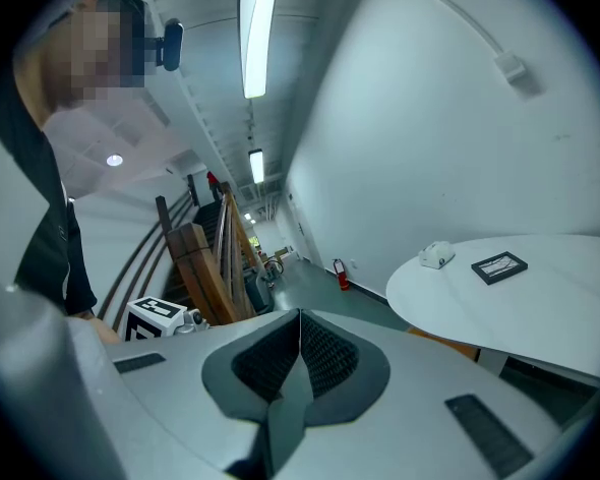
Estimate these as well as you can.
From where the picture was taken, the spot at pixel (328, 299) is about 200cm away.
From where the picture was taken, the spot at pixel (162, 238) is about 220cm away.
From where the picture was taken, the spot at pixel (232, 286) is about 128cm away.
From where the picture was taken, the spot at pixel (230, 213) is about 220cm away.
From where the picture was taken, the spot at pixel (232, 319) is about 74cm away.
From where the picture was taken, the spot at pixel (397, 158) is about 74cm away.
